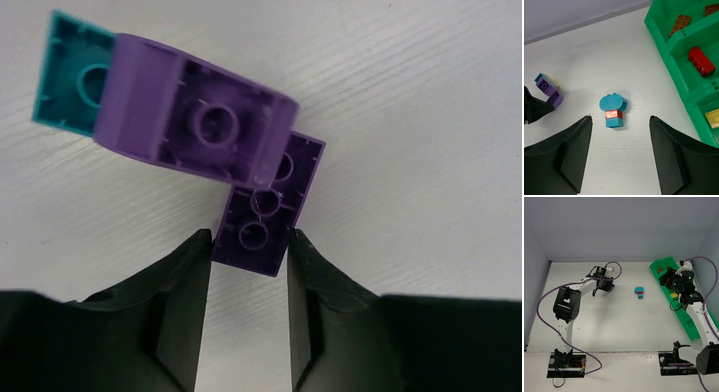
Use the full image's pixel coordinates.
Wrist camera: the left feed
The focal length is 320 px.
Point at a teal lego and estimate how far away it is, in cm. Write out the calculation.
Pixel: (73, 78)
Opposite edges: (62, 129), (84, 22)
Size in pixels = √((84 - 62)² + (129 - 22)²) = 109 px
True size ≈ 3.0 cm
Depth = focal length · true size / size in pixels = 320 · 3.0 / 109 = 8.8 cm
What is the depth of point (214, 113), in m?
0.09
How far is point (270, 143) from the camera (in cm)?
9.5
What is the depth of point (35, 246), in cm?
14.7
